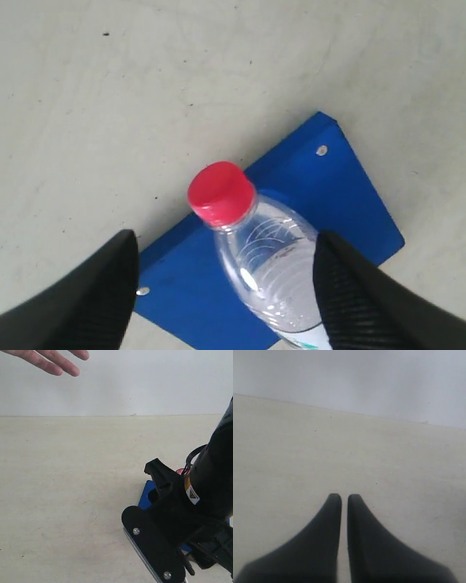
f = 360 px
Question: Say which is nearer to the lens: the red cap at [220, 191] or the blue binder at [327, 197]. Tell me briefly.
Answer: The red cap.

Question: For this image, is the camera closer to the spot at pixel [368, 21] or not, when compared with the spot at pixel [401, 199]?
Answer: yep

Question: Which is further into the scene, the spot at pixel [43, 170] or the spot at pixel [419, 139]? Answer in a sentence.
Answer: It would be the spot at pixel [419, 139].

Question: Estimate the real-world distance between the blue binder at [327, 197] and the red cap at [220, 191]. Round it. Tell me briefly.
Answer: Just about 4 inches.

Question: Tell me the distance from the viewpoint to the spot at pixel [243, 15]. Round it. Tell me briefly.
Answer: Roughly 8 inches from the viewpoint.

